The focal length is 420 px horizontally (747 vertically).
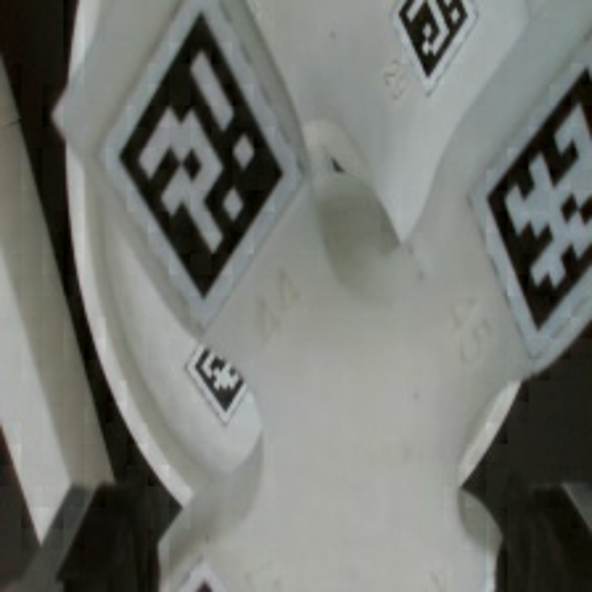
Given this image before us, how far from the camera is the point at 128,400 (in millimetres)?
193

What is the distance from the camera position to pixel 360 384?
83mm

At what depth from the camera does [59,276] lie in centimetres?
19.1

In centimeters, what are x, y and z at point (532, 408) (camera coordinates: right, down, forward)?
(12.0, 3.4, 21.6)

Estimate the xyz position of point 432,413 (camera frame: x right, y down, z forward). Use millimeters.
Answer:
(27, 14, 85)

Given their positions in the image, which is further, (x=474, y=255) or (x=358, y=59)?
(x=358, y=59)

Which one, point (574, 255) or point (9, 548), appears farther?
point (9, 548)

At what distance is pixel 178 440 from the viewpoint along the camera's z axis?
8.15 inches

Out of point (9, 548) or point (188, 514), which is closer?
point (188, 514)

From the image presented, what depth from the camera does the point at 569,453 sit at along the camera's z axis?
0.731 ft

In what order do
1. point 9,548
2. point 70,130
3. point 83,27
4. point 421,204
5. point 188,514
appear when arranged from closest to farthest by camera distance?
point 70,130 → point 188,514 → point 83,27 → point 421,204 → point 9,548

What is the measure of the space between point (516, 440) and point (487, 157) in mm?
175

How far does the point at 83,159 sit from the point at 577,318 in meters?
0.09

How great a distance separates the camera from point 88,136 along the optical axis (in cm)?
7.0

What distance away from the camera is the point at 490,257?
3.09 inches

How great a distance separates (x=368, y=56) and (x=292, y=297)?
113 millimetres

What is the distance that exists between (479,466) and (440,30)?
5.09 inches

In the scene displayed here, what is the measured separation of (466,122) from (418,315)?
23mm

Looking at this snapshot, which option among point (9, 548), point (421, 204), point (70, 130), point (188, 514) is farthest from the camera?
point (9, 548)

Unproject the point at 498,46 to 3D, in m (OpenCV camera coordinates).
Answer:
(0.082, -0.057, 0.174)

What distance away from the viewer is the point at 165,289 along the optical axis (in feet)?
0.25

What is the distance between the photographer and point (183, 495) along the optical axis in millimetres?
204
